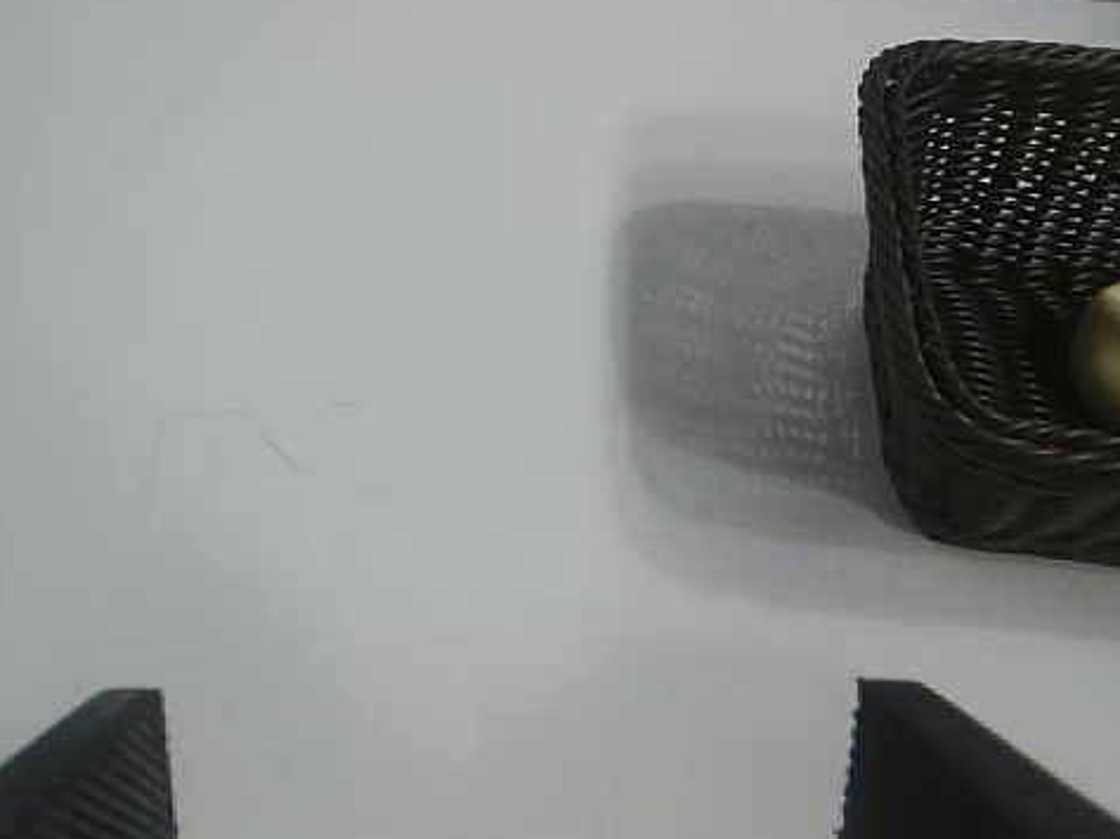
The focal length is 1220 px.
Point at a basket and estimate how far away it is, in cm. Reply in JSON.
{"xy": [1038, 176], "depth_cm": 47.9}
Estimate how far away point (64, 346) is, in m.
0.466
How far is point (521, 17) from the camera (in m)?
0.622
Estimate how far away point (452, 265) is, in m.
0.509
